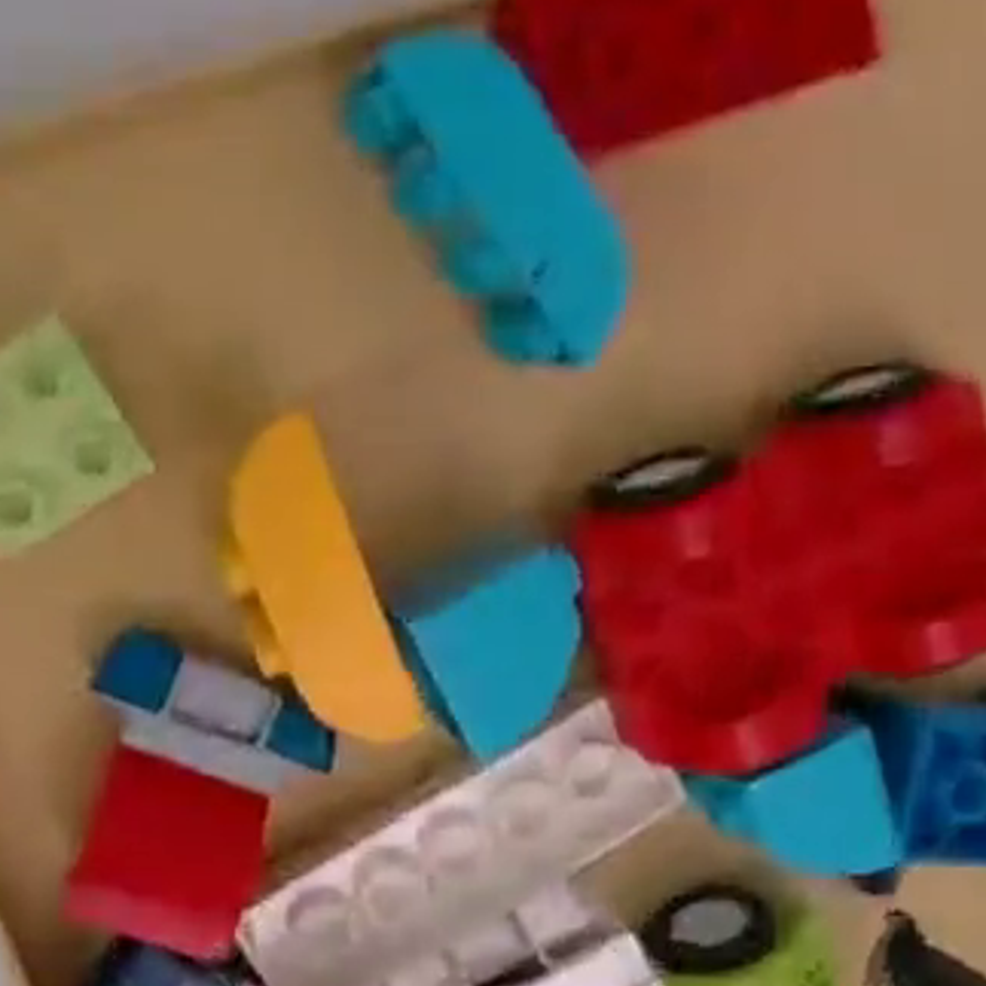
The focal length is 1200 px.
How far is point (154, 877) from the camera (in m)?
0.221
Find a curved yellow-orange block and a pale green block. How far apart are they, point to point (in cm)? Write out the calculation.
Curved yellow-orange block: pixel (315, 578), depth ≈ 21.2 cm
Pale green block: pixel (29, 438), depth ≈ 21.1 cm
Difference across the image ≈ 5.6 cm
Depth difference = 21.2 - 21.1 = 0.1 cm
Distance = sqrt(difference across the image^2 + depth difference^2) = sqrt(5.6^2 + 0.1^2) = 5.6 cm
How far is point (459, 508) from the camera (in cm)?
24.8
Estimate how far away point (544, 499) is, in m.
0.251
